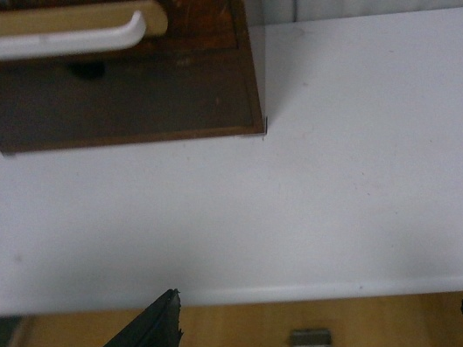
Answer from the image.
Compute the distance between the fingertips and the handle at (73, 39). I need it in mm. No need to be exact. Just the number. 316
